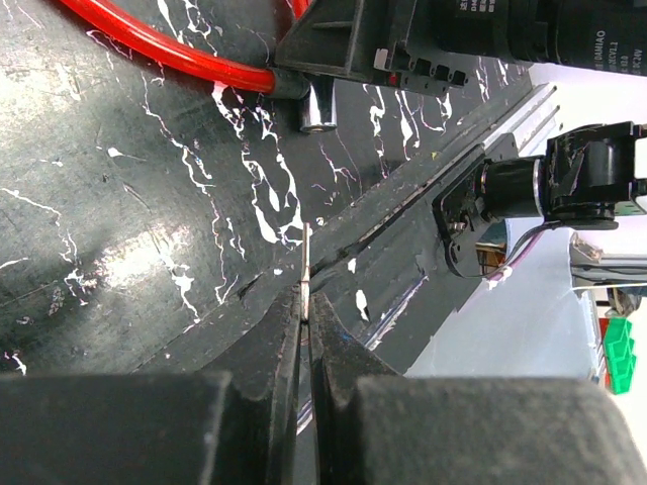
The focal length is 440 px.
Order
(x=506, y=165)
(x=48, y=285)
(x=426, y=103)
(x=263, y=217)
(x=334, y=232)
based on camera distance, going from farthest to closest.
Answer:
(x=506, y=165) → (x=426, y=103) → (x=334, y=232) → (x=263, y=217) → (x=48, y=285)

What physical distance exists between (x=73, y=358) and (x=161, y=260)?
0.06 m

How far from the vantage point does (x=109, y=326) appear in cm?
20.2

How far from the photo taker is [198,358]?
236 mm

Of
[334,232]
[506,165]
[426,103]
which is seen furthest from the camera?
[506,165]

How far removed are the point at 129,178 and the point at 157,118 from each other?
35 millimetres

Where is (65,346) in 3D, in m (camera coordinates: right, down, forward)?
(-0.114, 0.046, 0.188)

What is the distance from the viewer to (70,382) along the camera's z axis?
1.30 inches

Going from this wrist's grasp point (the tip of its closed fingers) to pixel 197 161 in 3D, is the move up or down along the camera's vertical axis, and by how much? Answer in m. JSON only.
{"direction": "up", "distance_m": 0.063}

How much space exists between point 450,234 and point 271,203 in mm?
213

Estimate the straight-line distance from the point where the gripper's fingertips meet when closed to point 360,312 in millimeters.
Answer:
195

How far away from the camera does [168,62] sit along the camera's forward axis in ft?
0.71

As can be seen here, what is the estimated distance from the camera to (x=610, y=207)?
14.71 inches

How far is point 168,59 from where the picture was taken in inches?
8.51

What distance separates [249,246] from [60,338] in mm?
110

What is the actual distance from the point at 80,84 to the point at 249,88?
0.09 metres

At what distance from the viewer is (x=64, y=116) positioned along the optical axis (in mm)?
189

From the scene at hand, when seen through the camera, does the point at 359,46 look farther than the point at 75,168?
Yes

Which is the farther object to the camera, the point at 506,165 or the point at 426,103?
the point at 506,165

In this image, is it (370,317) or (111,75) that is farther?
(370,317)

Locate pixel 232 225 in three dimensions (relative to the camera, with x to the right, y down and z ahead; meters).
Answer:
(-0.053, -0.010, 0.252)

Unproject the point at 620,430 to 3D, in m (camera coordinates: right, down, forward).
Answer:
(0.022, 0.014, 0.032)

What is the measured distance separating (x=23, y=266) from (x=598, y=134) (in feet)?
1.37

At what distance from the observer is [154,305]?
0.715 ft

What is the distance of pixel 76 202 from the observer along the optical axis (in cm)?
19.2

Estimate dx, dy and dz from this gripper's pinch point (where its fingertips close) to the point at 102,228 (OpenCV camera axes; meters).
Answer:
(-0.096, -0.026, 0.051)

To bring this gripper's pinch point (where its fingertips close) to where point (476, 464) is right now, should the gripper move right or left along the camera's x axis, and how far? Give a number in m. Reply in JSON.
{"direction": "right", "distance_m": 0.017}
